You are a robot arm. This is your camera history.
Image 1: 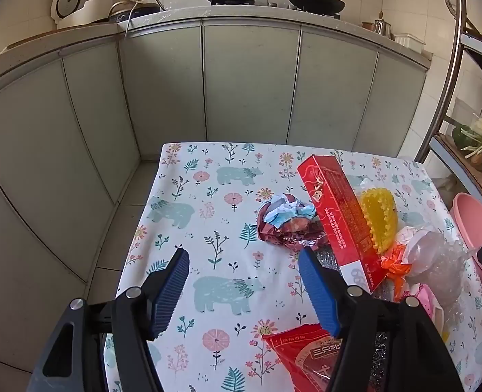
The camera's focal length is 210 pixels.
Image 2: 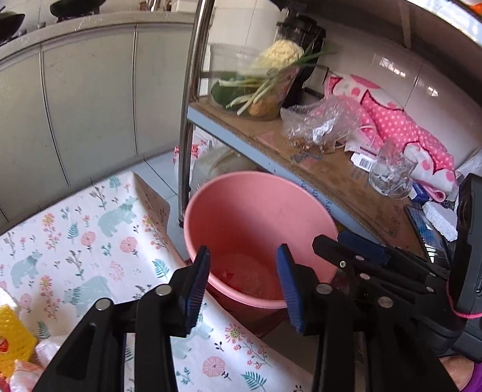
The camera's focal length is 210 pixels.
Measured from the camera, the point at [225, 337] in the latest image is 16.9 cm away.
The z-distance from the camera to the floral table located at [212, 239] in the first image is 22.0 cm.
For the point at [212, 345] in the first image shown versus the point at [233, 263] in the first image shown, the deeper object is the point at [233, 263] in the first image shown.
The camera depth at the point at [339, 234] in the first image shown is 16.6 cm.
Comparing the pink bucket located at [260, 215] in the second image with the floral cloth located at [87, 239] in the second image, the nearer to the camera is the floral cloth.
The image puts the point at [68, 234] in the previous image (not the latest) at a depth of 47.6 cm.
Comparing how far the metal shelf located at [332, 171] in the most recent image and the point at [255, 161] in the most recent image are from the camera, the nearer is the metal shelf located at [332, 171] in the most recent image.
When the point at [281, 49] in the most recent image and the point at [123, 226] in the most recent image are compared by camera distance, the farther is the point at [281, 49] in the most recent image.
